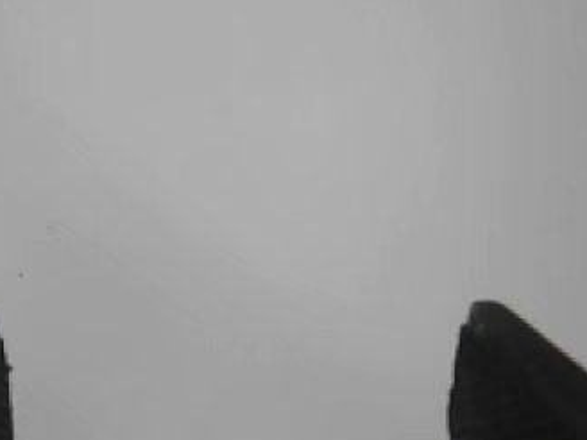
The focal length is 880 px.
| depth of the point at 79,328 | 0.395 m |
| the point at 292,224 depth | 0.421 m |
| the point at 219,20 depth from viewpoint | 0.421 m |
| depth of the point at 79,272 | 0.397 m |
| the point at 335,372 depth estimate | 0.419 m |
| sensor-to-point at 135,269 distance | 0.402 m |
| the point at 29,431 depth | 0.386 m |
